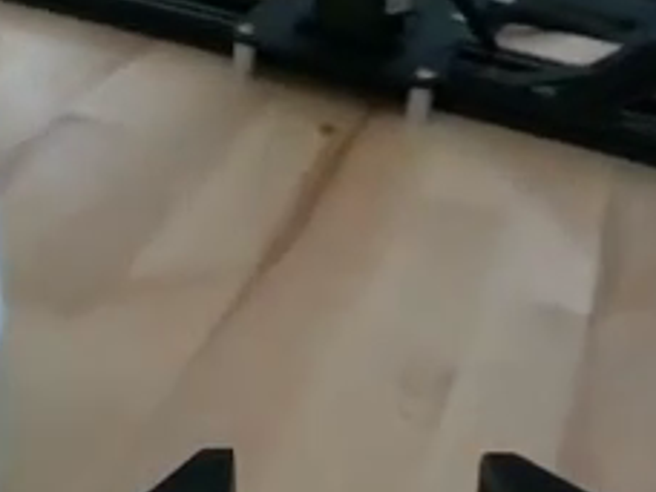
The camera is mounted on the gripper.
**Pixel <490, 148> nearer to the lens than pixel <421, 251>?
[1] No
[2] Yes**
[1] No

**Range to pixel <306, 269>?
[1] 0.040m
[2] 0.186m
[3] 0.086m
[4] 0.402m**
[4] 0.402m

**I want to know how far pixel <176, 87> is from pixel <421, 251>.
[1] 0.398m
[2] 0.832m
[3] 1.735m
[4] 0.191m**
[4] 0.191m

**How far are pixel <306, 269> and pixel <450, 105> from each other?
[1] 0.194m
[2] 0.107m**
[1] 0.194m

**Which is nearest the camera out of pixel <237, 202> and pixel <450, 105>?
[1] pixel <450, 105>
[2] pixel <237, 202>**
[2] pixel <237, 202>

